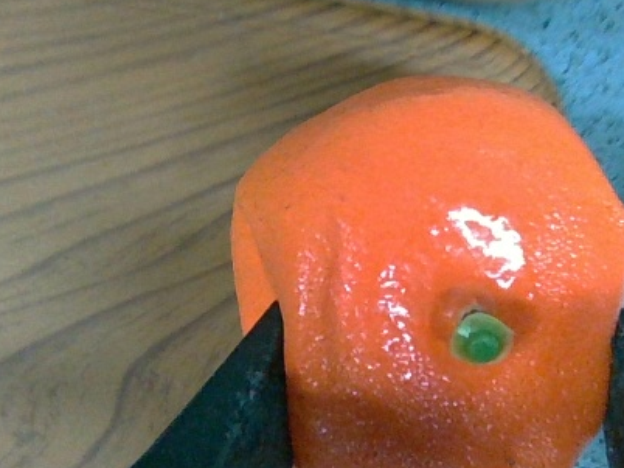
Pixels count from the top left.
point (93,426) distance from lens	15.1 cm
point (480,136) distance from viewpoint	8.6 cm
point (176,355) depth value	15.2 cm
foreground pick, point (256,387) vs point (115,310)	point (256,387)
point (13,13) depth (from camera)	14.9 cm
